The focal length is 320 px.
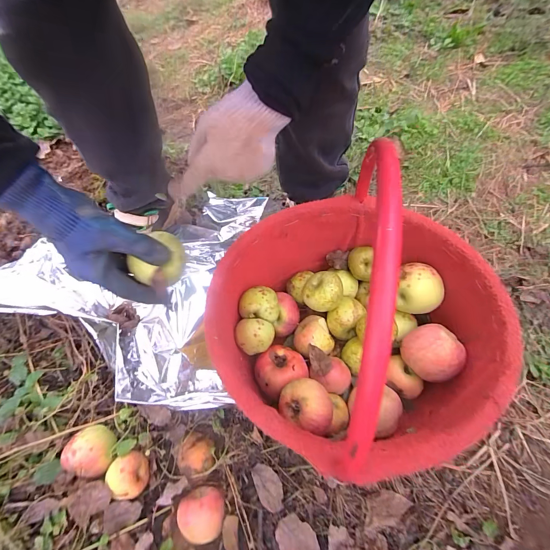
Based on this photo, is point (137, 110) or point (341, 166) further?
point (341, 166)

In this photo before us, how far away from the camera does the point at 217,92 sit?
1035mm

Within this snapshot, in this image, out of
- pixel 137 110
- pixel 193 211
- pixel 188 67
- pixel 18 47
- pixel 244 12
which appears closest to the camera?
pixel 18 47

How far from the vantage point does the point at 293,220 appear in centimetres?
51.1

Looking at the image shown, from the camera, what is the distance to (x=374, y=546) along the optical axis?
42.1cm

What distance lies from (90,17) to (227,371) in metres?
0.444

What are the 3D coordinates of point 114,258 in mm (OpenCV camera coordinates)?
(-168, -18, 330)

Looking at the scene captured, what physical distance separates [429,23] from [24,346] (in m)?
1.474

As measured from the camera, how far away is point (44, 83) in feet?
1.235

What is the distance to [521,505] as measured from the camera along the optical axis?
448 millimetres

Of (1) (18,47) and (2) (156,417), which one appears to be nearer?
(1) (18,47)

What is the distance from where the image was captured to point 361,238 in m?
0.554

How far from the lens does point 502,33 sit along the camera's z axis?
3.219 feet

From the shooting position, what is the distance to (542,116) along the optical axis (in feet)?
2.647

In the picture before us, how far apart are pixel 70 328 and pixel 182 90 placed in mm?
891

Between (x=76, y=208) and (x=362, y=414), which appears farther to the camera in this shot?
(x=76, y=208)

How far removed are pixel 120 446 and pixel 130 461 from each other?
0.030 m

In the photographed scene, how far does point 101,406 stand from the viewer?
582 mm

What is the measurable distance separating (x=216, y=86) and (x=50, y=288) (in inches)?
31.87

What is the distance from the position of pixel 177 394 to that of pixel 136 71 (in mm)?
493

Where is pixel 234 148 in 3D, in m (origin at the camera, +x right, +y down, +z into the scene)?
(-0.045, -0.140, 0.351)

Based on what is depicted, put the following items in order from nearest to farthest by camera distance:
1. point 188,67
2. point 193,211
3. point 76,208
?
point 76,208 < point 193,211 < point 188,67

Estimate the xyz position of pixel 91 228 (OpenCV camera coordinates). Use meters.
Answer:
(-0.175, -0.044, 0.301)
